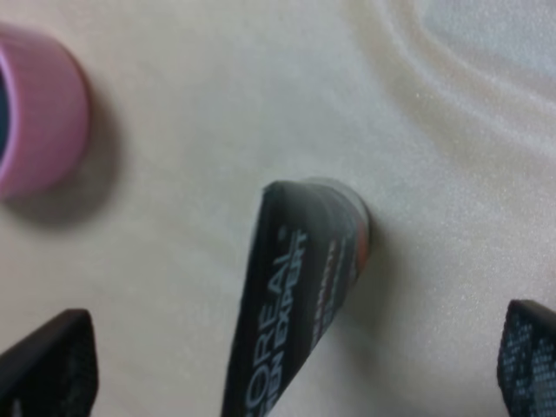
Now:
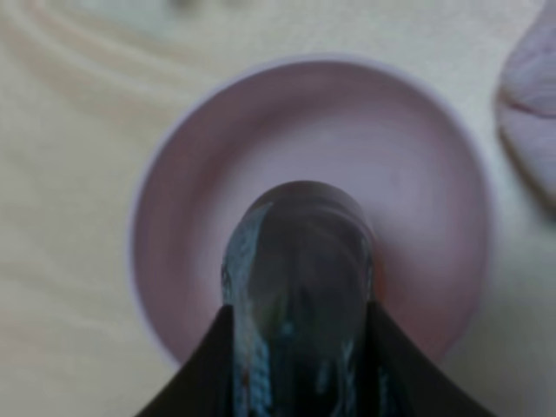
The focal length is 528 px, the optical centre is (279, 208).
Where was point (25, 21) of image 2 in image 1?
[405, 40]
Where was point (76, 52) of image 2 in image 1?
[455, 79]
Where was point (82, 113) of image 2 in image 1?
[445, 149]
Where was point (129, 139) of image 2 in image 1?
[496, 185]
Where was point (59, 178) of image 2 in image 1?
[401, 220]
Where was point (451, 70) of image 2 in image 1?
out of view
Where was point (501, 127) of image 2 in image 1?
out of view
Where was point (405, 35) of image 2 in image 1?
out of view
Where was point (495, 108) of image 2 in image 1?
out of view
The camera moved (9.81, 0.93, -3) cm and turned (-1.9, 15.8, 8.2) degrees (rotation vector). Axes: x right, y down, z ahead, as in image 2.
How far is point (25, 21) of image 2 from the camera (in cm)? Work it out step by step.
Match in image 1: (405, 40)
Lens distortion: small
Without the rotation = (405, 40) rotated by (1.9, -15.8, -8.2) degrees = (232, 18)
Parallax in x = 232 - 25 = 207 px
Pixels from centre = 232 - 279 = -47 px
Depth = (focal length · move right - pixels from centre · move ahead) / parallax = (528 · 9.81 - (-47) · (-3)) / 207 = (5179.68 - 141) / 207 = 5038.68 / 207 = 24.3 cm
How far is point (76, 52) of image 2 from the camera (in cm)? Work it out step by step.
Match in image 1: (455, 79)
Lens distortion: small
Without the rotation = (455, 79) rotated by (1.9, -15.8, -8.2) degrees = (284, 54)
Parallax in x = 284 - 76 = 208 px
Pixels from centre = 284 - 279 = 5 px
Depth = (focal length · move right - pixels from centre · move ahead) / parallax = (528 · 9.81 - 5 · (-3)) / 208 = (5179.68 - (-15)) / 208 = 5194.68 / 208 = 25.0 cm
